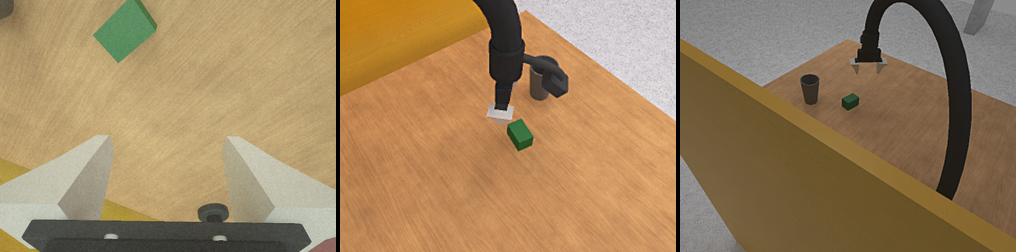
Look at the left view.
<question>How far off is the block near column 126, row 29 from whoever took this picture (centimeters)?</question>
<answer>In camera coordinates, the block near column 126, row 29 has a depth of 18.4 cm.</answer>
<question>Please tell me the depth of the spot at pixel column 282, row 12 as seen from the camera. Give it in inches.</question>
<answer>The camera sees the spot at pixel column 282, row 12 at a depth of 8.2 in.</answer>
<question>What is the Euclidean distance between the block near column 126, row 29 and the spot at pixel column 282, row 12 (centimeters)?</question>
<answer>The Euclidean distance from the block near column 126, row 29 to the spot at pixel column 282, row 12 measures 18.7 cm.</answer>
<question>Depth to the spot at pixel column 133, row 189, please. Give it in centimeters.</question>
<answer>Along the camera's viewing axis, the spot at pixel column 133, row 189 is 44.3 cm out.</answer>
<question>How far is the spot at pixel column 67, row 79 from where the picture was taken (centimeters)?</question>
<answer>The distance between the lens and the spot at pixel column 67, row 79 is 25.9 cm.</answer>
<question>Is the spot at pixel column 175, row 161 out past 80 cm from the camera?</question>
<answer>no</answer>
